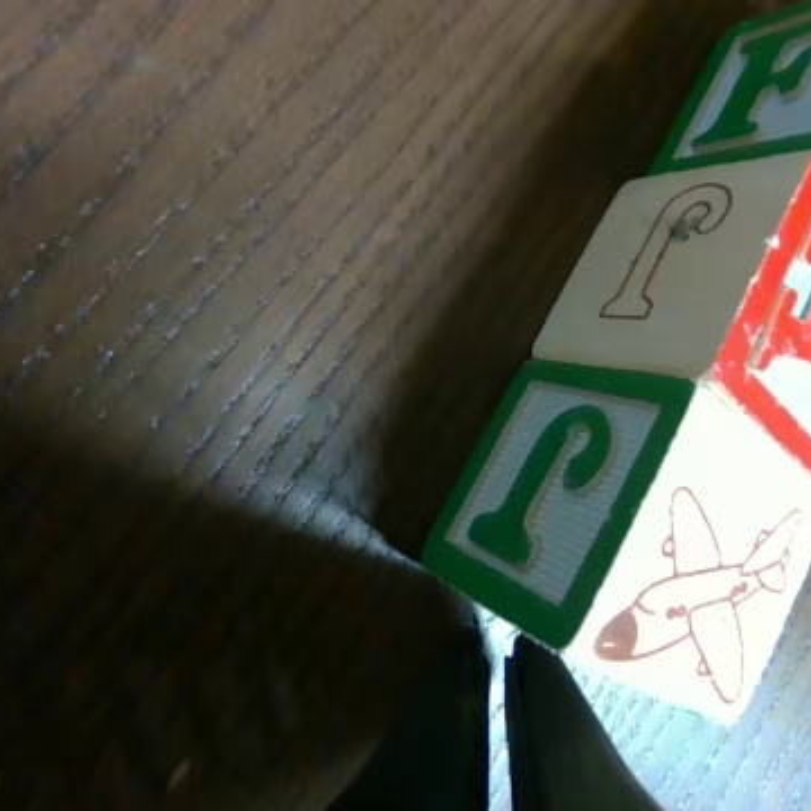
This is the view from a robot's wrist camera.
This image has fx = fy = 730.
- Width of the big pale cube at <634, 521> greater than 12 millimetres? Answer yes or no.
- Yes
- Give the true size of the big pale cube at <634, 521> along its longest axis. (in mm) Reply in plain English.
- The overall length of the big pale cube at <634, 521> works out to 41 millimetres.
